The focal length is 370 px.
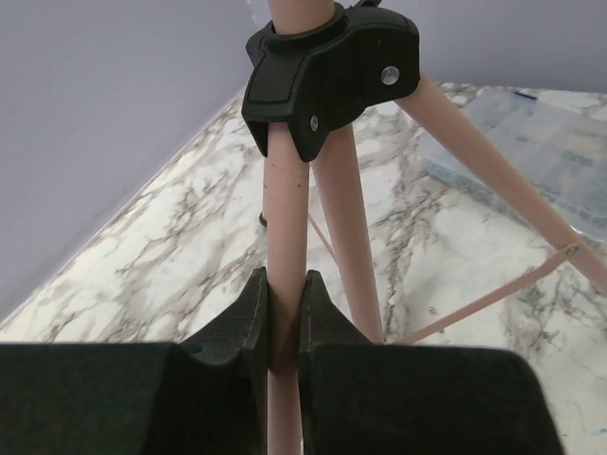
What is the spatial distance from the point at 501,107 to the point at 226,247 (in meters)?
0.357

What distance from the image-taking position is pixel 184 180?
534 mm

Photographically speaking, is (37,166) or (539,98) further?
(539,98)

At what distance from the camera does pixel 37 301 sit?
44.1 centimetres

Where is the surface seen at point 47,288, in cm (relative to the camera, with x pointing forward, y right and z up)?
(45.2, -31.8, -6.9)

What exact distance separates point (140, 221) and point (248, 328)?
46.0 cm

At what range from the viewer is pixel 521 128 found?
1.315ft

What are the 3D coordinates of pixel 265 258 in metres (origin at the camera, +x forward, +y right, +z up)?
(0.409, -0.046, -0.029)

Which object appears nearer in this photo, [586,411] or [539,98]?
[586,411]

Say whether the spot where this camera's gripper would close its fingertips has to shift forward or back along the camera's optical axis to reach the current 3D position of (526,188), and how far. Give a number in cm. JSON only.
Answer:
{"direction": "forward", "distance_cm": 2.5}

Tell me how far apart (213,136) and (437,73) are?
0.368 metres

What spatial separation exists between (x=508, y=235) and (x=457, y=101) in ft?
0.788

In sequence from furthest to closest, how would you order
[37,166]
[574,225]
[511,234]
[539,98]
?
1. [539,98]
2. [37,166]
3. [511,234]
4. [574,225]

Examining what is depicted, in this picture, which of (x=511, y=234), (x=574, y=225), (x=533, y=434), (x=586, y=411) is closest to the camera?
(x=533, y=434)

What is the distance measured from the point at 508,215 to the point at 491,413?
1.303ft

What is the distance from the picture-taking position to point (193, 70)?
23.23 inches

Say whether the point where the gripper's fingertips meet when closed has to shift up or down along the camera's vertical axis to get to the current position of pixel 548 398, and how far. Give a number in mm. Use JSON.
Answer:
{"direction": "down", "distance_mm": 102}

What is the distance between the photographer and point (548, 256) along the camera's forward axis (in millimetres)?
338

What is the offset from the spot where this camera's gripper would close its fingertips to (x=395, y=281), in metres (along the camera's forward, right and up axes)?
(0.206, 0.091, -0.028)

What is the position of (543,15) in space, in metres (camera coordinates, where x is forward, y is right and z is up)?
(0.461, 0.298, 0.272)

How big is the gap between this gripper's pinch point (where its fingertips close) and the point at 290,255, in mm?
32

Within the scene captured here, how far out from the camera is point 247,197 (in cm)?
48.1

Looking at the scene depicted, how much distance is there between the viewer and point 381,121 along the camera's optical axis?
1.715ft

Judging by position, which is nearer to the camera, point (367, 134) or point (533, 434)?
point (533, 434)

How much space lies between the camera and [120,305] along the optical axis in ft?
1.342

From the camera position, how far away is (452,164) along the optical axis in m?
0.398

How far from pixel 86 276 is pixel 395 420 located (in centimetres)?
50.5
